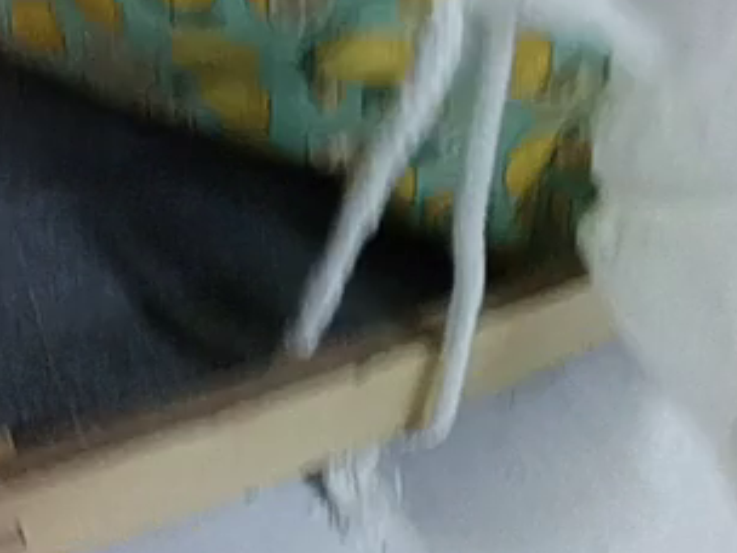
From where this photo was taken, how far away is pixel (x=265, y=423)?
19.3 centimeters

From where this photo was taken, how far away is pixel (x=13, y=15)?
22.5 centimeters

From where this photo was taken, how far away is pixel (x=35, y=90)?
25.9 centimeters

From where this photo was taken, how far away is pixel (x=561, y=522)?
29.3 centimeters

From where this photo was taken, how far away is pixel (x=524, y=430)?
31.4 centimeters

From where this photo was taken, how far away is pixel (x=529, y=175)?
20.4 centimeters

